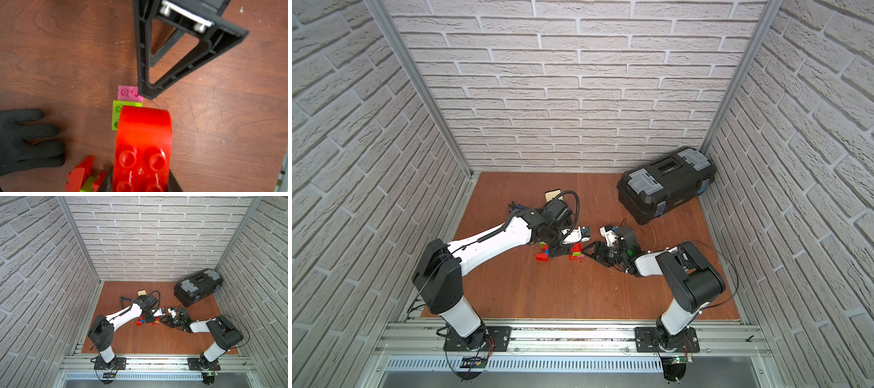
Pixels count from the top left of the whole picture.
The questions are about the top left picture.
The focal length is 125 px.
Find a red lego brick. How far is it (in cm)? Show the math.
Position in the image: (142, 152)
Edges: (115, 153), (170, 159)
Size in pixels = sqrt((170 - 115)^2 + (159 - 153)^2) = 55 px
Real size: about 3.1 cm
Distance from the camera = focal length * real size / size in pixels = 125 * 3.1 / 55 = 7.0 cm
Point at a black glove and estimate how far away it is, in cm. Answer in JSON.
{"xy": [2, 146], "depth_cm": 19.2}
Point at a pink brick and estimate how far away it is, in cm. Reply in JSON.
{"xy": [130, 93], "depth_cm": 16.0}
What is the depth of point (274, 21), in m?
0.171
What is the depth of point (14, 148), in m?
0.191
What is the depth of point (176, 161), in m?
0.200
